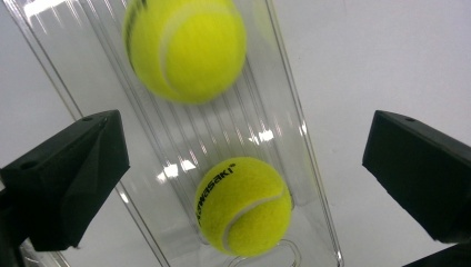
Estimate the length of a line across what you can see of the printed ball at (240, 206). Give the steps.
Actual size ≈ 6.1 cm
Opposite edges: (196, 206), (291, 206)
Size in pixels = 291 − 196 = 95 px
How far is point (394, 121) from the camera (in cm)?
7.8
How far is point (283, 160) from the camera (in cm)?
20.7
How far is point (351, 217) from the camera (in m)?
0.24
